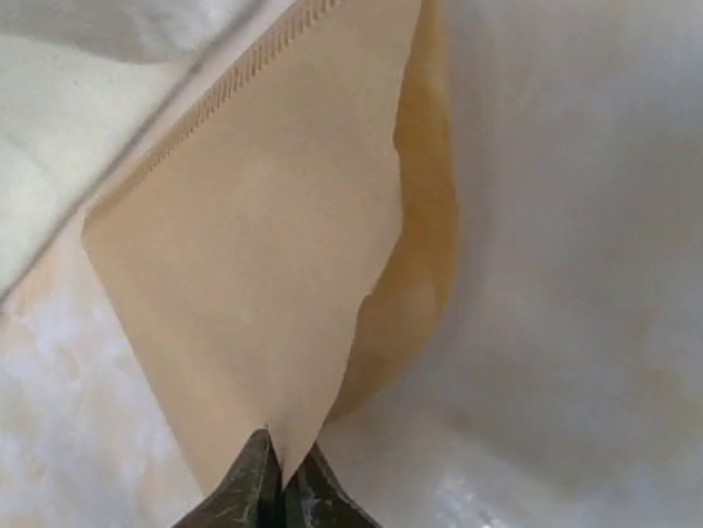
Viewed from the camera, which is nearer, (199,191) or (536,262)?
(536,262)

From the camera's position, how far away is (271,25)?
0.159 meters

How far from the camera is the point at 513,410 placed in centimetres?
14.3

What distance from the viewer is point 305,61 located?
5.95 inches

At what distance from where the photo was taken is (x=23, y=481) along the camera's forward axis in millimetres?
232

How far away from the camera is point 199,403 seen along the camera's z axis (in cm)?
16.7

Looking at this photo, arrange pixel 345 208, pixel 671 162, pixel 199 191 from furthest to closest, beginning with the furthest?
1. pixel 199 191
2. pixel 345 208
3. pixel 671 162

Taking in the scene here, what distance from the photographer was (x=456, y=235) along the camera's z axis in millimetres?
142

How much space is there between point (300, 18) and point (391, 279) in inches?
2.18

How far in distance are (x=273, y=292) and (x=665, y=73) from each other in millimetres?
81

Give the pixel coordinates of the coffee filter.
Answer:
[286,246]

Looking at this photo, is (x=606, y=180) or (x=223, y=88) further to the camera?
(x=223, y=88)

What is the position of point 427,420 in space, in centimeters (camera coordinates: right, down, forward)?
(1.6, 3.2, 15.3)

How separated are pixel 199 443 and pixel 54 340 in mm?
68

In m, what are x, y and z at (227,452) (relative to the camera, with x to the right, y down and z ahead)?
(-0.027, 0.042, 0.161)

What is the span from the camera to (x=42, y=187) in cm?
19.4

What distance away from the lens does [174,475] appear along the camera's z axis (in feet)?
0.638

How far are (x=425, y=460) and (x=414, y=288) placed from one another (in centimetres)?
3.8
